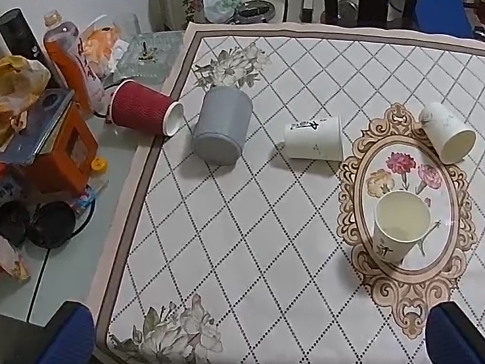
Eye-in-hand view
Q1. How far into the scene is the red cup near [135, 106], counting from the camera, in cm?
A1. Around 65.2 centimeters.

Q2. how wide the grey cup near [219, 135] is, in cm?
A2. Around 7.8 centimeters.

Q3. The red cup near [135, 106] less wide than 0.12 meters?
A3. Yes.

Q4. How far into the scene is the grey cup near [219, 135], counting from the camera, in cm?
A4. Around 59.3 centimeters.

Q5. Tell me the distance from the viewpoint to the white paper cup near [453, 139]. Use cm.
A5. Around 57.1 centimeters.

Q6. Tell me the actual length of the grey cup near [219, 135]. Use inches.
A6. Around 4.9 inches.

